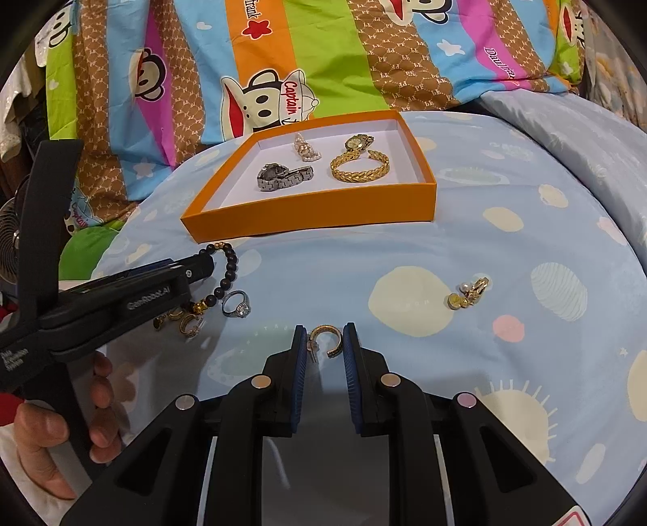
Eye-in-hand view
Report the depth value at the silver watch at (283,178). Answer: 23.4 cm.
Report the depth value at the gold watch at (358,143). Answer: 25.4 cm.
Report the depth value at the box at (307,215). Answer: 17.7 cm.
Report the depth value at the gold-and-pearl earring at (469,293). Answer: 12.4 cm.
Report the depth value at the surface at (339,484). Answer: 8.1 cm.
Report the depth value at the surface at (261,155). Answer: 32.0 cm.
